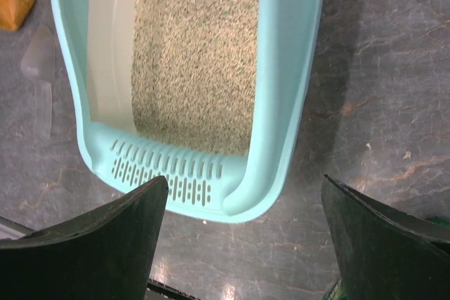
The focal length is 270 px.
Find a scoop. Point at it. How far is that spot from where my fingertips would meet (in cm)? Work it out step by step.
Where the fingertips would meet: pixel (243, 182), depth ≈ 14.9 cm
Scoop: pixel (37, 64), depth ≈ 52.9 cm
Ahead = object depth - fingertip depth = 52.9 - 14.9 = 38.0 cm
Right of the fingertips ≈ -41.4 cm
Down from the fingertips ≈ -18.9 cm
Distance = √(ahead² + right² + down²) = √(38.0² + (-41.4)² + (-18.9)²) = 59.3 cm
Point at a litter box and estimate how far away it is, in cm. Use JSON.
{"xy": [225, 187], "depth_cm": 32.1}
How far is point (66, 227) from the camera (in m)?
0.082
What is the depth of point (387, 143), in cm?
34.9
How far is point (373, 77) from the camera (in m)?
0.346
